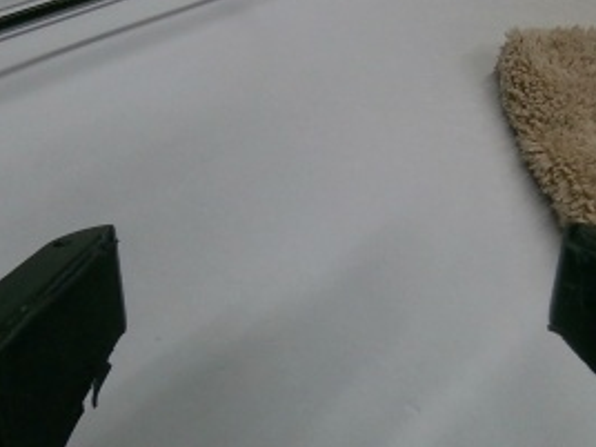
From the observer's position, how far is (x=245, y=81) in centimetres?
19.4

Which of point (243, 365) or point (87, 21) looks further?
point (87, 21)

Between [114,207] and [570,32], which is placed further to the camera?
[570,32]

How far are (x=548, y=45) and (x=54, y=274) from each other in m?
0.212

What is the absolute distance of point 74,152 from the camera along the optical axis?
0.537 feet

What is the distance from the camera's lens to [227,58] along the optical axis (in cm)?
20.1

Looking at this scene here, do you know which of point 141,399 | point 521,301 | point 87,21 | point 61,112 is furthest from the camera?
point 87,21

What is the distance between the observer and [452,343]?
14.2cm

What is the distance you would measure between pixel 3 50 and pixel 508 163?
20.3 centimetres

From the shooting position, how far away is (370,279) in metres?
0.151

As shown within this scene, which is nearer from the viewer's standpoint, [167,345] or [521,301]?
[167,345]

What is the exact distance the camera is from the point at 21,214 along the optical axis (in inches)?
5.82

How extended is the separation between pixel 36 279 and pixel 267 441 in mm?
75

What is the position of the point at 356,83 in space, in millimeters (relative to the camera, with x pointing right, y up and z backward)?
(25, 59, -201)

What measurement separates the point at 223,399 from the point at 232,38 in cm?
15.1

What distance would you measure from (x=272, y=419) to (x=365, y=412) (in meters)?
0.025

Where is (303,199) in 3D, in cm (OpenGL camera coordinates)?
(0.2, 0.8, -16.5)

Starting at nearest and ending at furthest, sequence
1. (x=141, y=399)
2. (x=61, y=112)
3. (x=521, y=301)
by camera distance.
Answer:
(x=141, y=399) < (x=521, y=301) < (x=61, y=112)

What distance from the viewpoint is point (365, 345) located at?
0.455ft

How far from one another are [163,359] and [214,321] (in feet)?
0.056

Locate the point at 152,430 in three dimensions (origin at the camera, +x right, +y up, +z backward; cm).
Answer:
(-3.6, -5.1, -11.9)

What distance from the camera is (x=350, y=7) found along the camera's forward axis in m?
0.232

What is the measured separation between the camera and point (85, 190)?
15.6 centimetres
